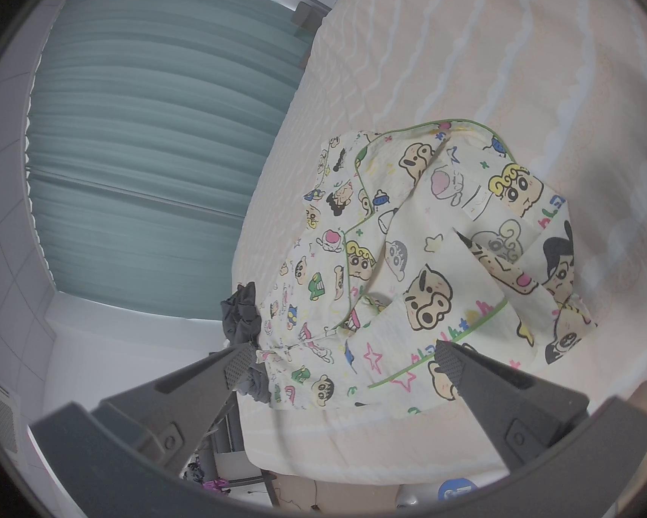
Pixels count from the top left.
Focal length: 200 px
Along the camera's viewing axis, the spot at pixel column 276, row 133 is 1.343 m out.
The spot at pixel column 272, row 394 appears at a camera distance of 0.429 m.
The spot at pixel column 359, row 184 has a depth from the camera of 0.237 m.
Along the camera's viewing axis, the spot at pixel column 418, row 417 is 0.140 m out.
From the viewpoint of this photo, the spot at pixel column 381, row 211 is 0.210 m away.
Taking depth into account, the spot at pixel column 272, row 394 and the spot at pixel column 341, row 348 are 0.326 m apart.
